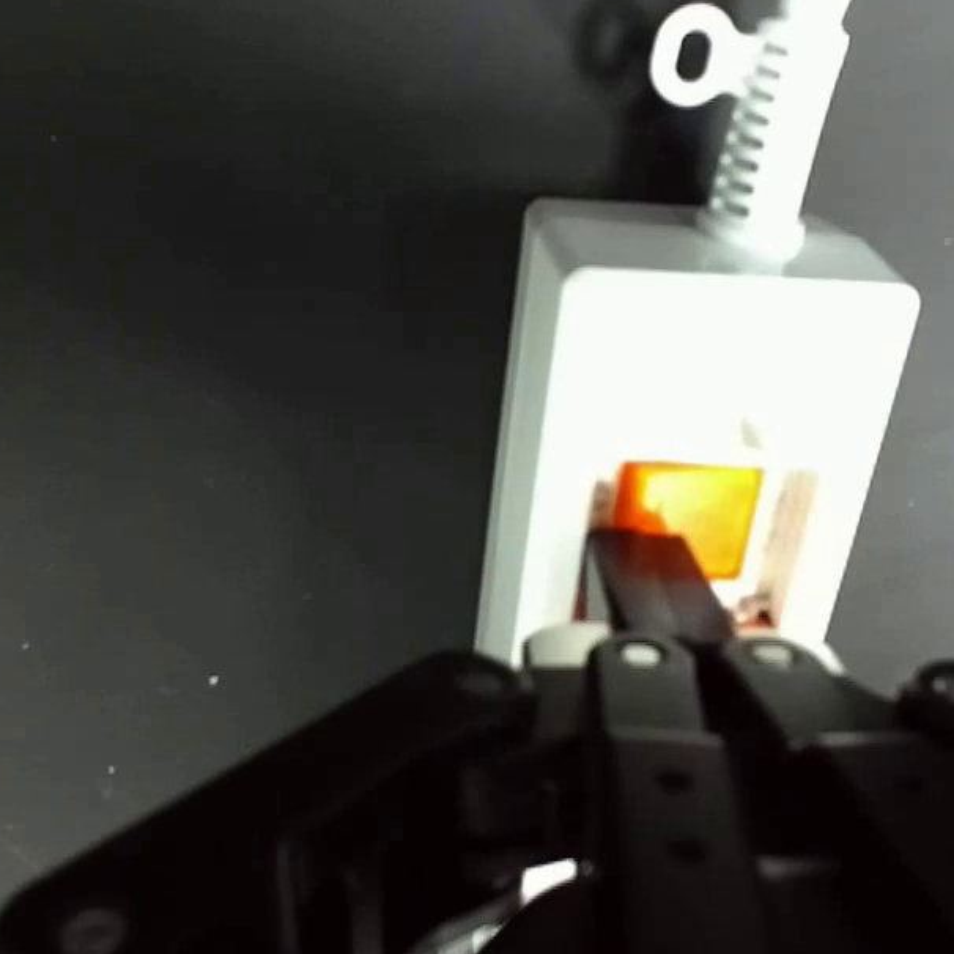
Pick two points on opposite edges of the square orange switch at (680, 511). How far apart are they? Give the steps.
Physical size ≈ 2.2 cm
Edges: (609, 496), (753, 528)
Size in pixels = √((753 - 609)² + (528 - 496)²) = 148 px
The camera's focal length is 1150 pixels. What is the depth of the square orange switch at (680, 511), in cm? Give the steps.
Depth = focal length · physical size / size in pixels = 1150 · 2.2 / 148 = 17.1 cm
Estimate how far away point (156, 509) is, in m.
0.206
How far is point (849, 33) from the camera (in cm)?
17.4
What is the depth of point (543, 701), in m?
0.128
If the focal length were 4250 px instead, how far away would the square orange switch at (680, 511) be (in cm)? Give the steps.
Depth = focal length · physical size / size in pixels = 4250 · 2.2 / 148 = 63.2 cm
